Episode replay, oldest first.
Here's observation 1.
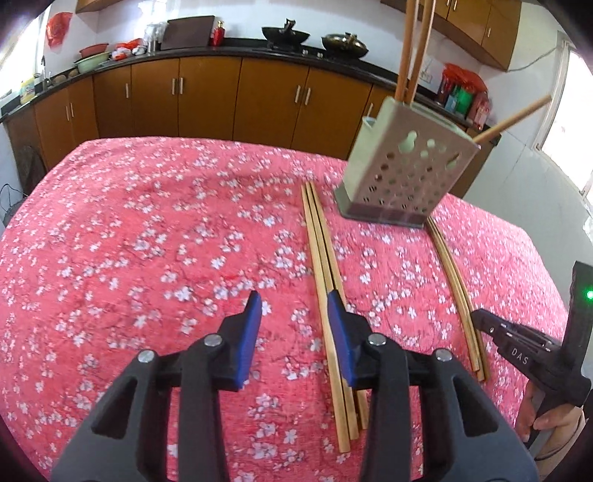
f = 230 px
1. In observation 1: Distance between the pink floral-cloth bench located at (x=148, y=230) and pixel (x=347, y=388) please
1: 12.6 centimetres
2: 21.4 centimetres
2
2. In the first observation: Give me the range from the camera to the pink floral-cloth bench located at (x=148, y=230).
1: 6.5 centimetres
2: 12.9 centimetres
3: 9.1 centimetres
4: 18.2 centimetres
4
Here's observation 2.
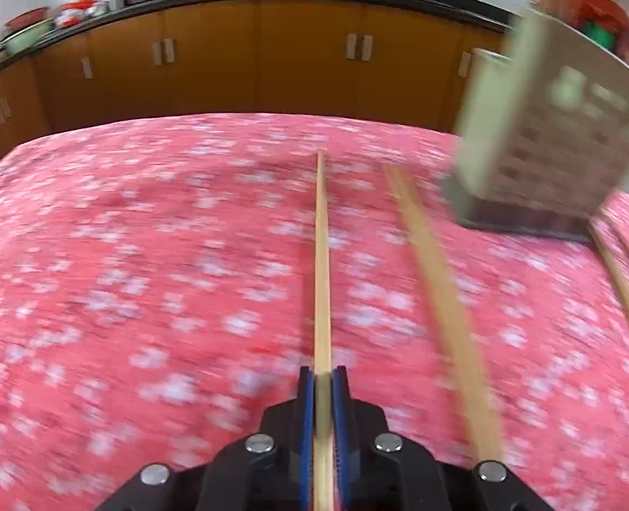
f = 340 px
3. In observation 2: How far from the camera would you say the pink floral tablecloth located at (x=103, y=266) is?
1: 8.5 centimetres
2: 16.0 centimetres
2
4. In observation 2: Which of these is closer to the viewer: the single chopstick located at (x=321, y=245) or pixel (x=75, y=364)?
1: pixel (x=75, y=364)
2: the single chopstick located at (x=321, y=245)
1
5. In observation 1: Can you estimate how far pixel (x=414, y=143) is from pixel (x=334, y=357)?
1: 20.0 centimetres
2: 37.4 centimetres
1
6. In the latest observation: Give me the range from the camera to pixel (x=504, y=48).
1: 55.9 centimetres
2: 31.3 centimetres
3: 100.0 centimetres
3
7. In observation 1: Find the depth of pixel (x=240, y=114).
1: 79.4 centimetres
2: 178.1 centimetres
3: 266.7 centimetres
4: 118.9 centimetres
4
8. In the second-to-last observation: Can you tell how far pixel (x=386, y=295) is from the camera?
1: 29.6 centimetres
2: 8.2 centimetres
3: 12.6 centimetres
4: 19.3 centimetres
4
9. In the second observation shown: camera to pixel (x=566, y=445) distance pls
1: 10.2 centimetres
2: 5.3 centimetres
1
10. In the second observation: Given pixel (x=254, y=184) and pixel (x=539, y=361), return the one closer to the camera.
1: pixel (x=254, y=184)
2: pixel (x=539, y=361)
2
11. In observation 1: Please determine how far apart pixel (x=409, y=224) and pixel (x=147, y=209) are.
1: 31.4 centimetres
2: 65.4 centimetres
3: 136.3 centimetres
1
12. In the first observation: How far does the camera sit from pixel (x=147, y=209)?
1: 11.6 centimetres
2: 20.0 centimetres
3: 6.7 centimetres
2
